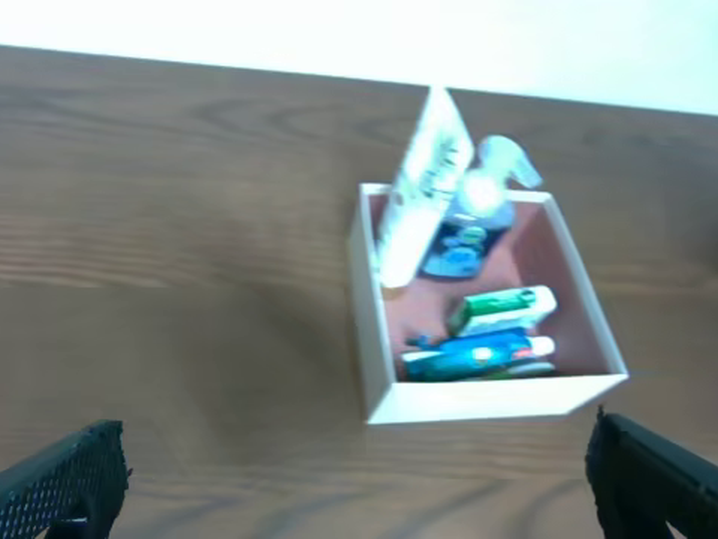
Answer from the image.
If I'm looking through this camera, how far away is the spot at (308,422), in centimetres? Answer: 40.4 cm
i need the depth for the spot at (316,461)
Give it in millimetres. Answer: 388 mm
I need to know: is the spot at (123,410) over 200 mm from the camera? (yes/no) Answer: yes
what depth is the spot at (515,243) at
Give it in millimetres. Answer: 533 mm
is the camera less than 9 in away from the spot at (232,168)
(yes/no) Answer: no
